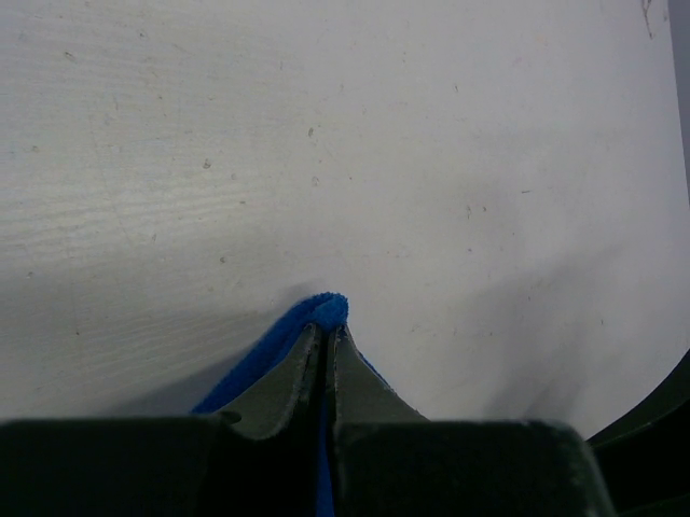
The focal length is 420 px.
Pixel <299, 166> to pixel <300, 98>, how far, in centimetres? Best guess: 2.6 centimetres.
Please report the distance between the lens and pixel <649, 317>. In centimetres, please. About 39.2 centimetres.
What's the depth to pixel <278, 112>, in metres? It's about 0.152 metres away.
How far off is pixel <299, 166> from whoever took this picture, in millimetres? That's 156 millimetres.
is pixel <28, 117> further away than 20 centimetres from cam No
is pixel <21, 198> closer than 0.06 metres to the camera No
